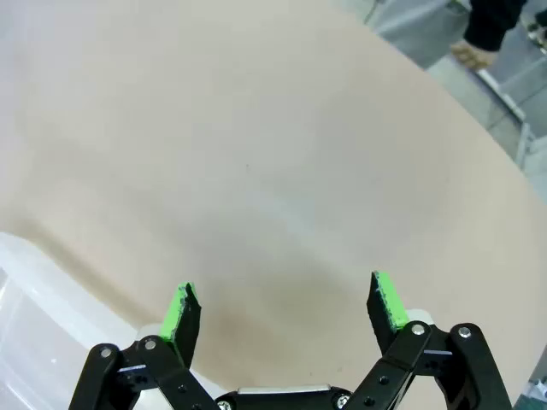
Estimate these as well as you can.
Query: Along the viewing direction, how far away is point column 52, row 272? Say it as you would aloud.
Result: Twenty-two centimetres
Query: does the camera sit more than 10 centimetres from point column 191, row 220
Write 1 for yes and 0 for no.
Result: 1
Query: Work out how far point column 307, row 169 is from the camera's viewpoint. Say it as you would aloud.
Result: Twenty-six centimetres
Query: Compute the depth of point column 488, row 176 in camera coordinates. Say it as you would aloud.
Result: Twenty-nine centimetres
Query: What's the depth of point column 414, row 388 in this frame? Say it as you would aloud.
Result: Twenty-five centimetres
